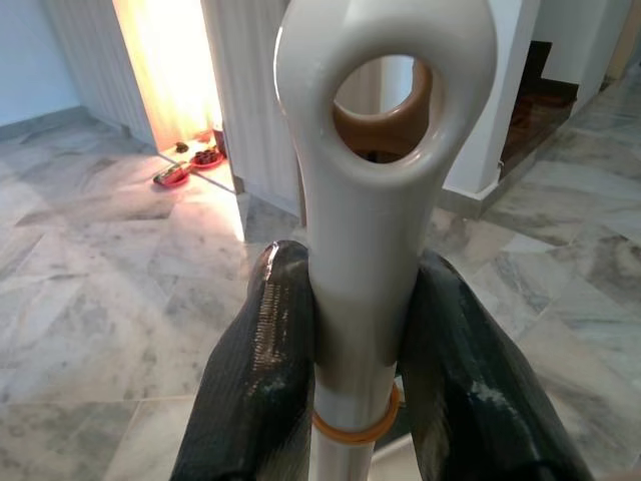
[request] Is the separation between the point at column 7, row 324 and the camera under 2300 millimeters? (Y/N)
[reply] Y
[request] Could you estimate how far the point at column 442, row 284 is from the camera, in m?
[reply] 0.075 meters
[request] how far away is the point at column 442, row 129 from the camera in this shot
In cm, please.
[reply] 6.1 centimeters
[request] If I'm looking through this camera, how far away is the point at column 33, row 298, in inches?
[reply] 47.4 inches
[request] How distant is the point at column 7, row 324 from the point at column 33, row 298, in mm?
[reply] 99 millimeters
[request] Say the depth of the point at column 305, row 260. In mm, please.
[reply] 81 millimeters
